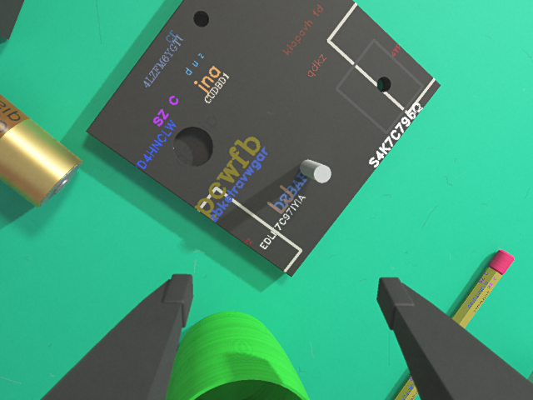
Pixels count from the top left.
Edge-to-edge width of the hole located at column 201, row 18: 0.7 cm
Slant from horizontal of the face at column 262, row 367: 90°
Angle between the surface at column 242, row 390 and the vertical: 90°
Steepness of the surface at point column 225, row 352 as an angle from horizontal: 88°
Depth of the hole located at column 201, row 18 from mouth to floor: 0.6 cm
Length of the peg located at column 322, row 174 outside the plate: 2.3 cm
